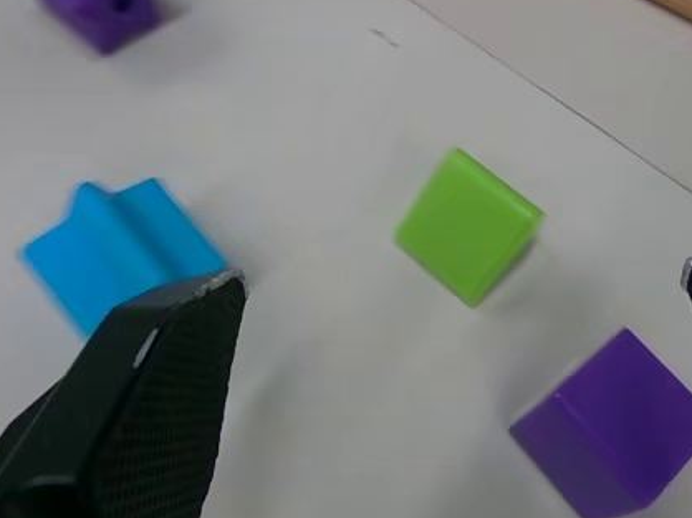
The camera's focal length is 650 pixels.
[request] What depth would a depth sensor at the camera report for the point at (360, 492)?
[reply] 14.2 centimeters
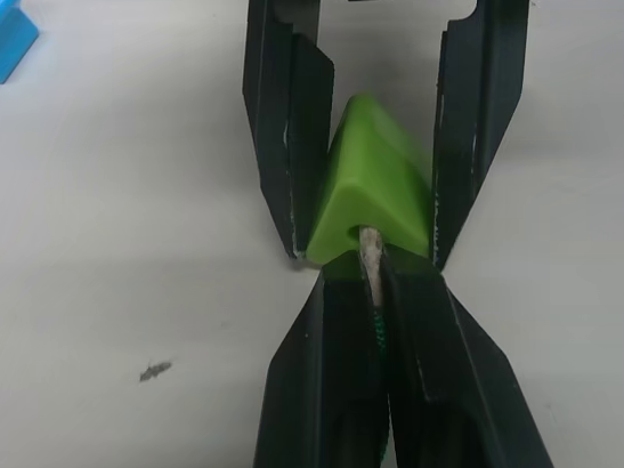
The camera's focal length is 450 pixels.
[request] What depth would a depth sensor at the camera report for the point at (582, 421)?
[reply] 9.0 centimeters
